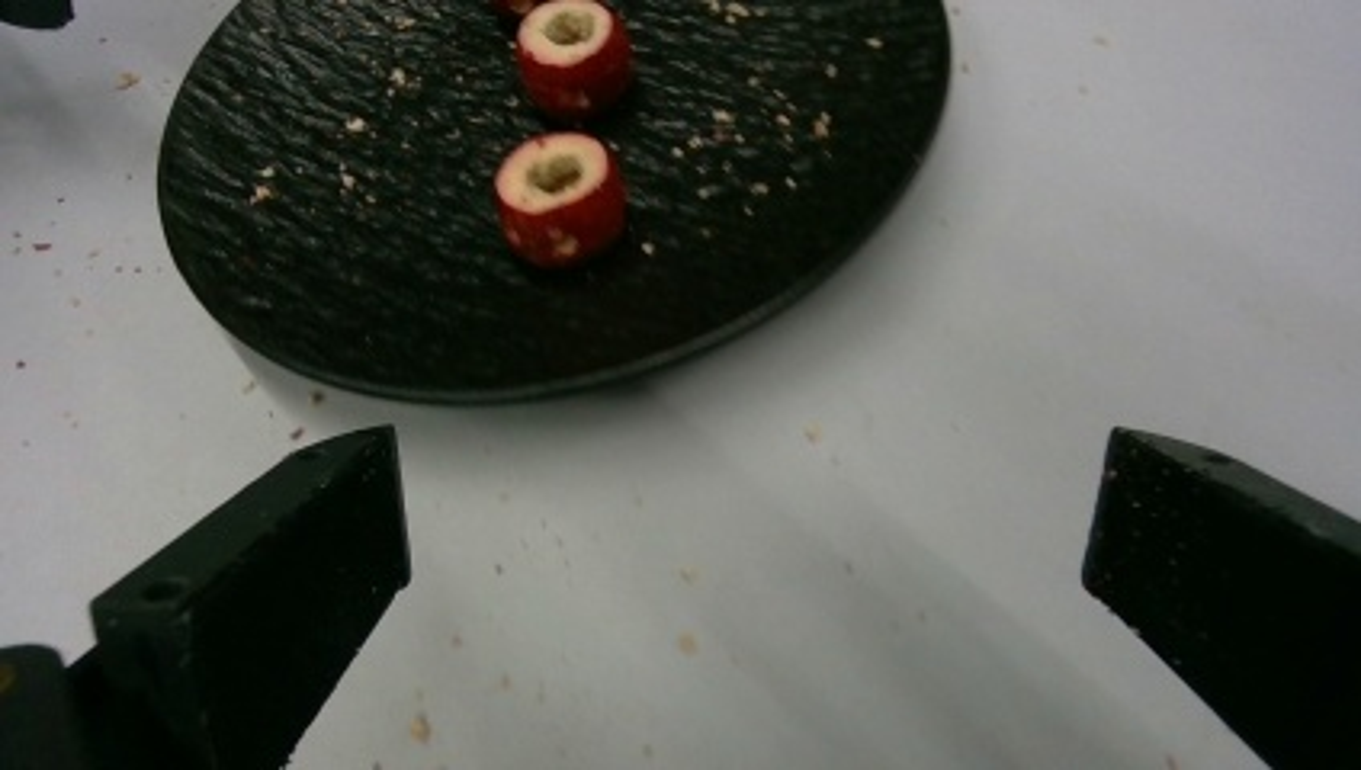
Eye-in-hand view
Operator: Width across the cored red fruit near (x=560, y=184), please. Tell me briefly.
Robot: About 28 millimetres, judging by the image.
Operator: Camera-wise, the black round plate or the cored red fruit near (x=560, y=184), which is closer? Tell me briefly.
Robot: I'd say the cored red fruit.
